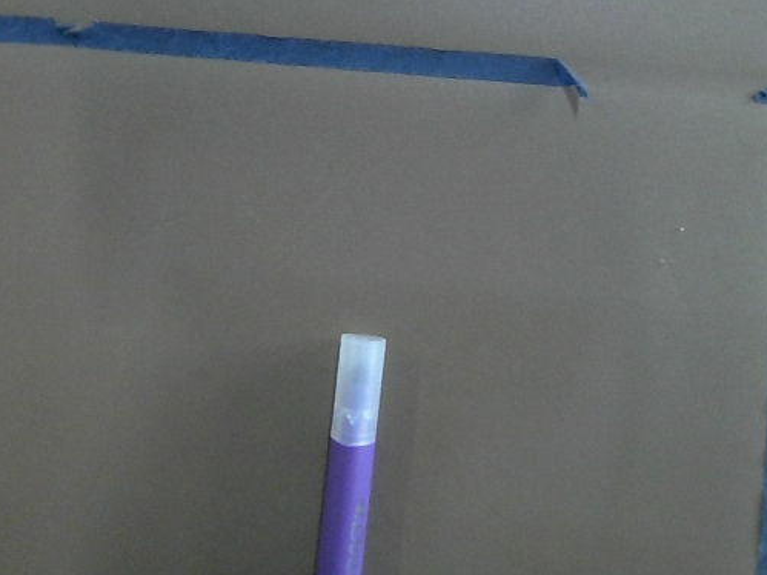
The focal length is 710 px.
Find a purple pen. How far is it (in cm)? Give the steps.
Position in the image: (361, 351)
Opposite edges: (328, 466), (370, 471)
Size in pixels = √((370 - 328)² + (471 - 466)²) = 42 px
Actual size ≈ 1.5 cm
Distance = focal length · actual size / size in pixels = 710 · 1.5 / 42 = 25.4 cm
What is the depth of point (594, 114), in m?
0.255
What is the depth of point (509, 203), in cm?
25.5
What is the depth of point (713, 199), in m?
0.254
